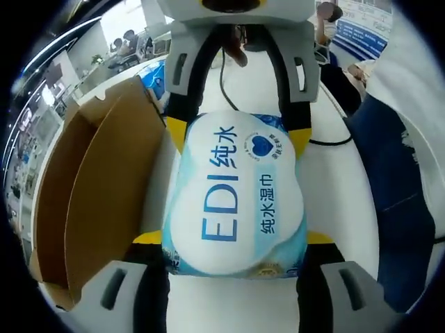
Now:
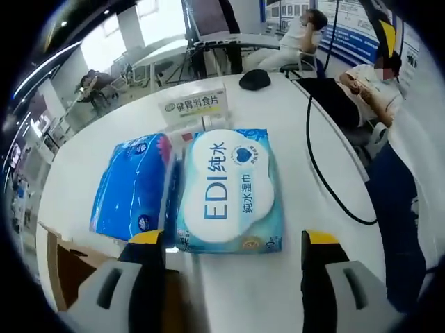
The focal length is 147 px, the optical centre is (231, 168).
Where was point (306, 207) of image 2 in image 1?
[272, 105]
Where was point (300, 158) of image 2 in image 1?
[273, 84]
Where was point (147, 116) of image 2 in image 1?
hidden
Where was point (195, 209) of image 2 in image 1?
moved
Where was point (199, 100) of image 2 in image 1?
hidden
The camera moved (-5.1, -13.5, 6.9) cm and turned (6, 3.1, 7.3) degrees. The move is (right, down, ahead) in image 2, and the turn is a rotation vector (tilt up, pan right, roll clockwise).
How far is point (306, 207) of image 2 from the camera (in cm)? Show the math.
Match in image 1: (272, 105)
Lens distortion: too large to triangulate
Depth by eye: about 16.1 cm
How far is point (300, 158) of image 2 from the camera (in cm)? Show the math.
Match in image 1: (273, 84)
Lens distortion: too large to triangulate
Depth by eye: about 20.1 cm
